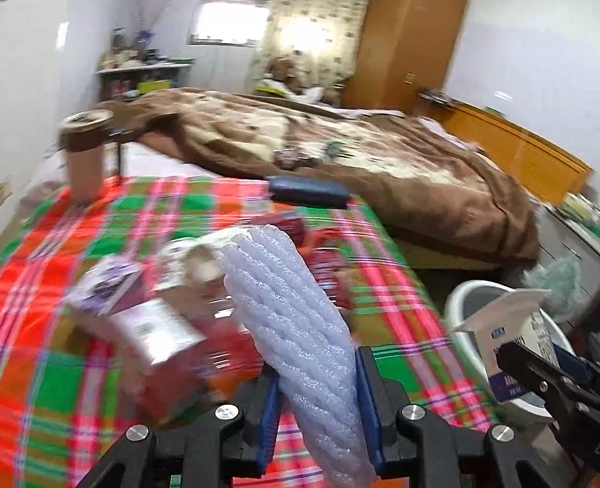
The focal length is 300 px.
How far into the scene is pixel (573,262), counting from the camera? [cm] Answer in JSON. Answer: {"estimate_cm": 71.9}
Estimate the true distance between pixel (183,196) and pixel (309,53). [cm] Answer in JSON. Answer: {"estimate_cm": 254.4}
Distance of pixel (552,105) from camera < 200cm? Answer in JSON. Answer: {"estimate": true}
